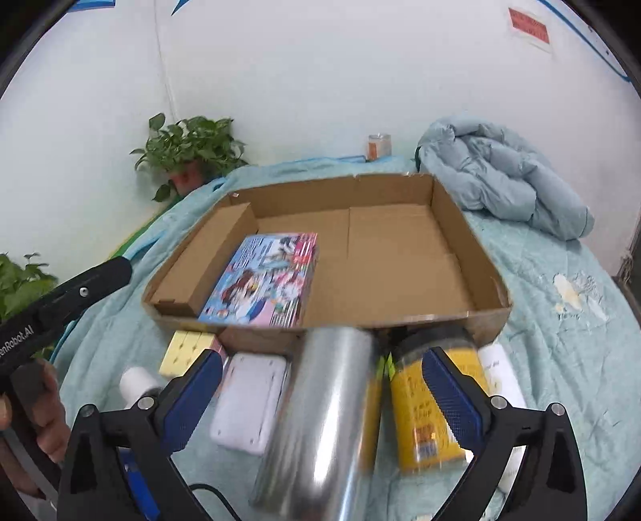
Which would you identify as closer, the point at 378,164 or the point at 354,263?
the point at 354,263

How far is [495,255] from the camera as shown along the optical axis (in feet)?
1.134

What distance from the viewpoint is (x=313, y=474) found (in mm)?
120

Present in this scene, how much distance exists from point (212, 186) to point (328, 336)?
0.715m

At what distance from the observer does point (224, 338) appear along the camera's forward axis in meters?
0.249

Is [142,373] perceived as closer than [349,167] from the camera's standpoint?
Yes

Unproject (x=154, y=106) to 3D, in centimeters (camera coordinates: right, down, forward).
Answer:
(-68.0, -72.6, 65.6)

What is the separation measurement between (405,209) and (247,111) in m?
0.760

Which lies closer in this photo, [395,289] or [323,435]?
[323,435]

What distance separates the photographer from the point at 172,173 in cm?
75.9

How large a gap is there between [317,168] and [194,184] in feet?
1.575

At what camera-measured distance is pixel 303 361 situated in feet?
0.650

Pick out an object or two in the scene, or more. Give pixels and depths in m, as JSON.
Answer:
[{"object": "white tube", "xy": [501, 373], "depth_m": 0.177}]

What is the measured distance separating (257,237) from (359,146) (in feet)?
2.216

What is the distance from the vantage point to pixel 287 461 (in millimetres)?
130

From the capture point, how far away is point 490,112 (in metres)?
0.622

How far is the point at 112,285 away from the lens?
96mm

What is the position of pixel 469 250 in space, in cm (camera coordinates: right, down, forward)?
(21.0, -4.2, 29.4)
